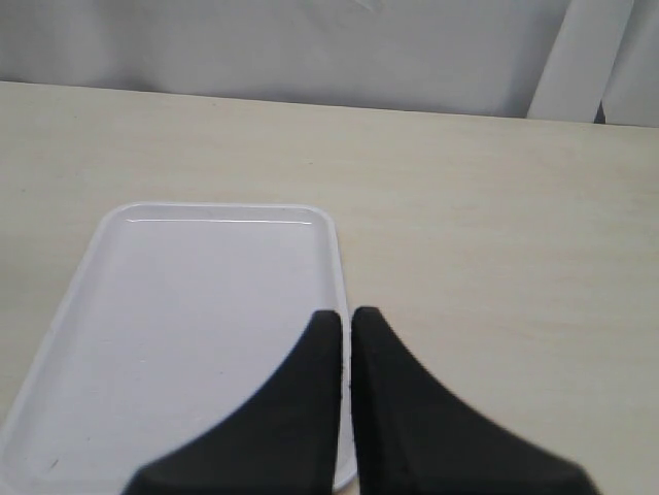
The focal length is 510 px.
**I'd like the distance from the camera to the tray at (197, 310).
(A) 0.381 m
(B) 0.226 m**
A

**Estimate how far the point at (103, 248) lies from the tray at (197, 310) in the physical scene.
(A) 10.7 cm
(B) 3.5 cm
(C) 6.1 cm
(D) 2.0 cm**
A

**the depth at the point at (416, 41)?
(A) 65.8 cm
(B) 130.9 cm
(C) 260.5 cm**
A

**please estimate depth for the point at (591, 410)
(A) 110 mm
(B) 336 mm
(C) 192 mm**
B

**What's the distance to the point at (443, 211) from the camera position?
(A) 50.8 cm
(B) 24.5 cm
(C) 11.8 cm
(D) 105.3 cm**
A

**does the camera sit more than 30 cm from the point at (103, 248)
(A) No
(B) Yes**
B

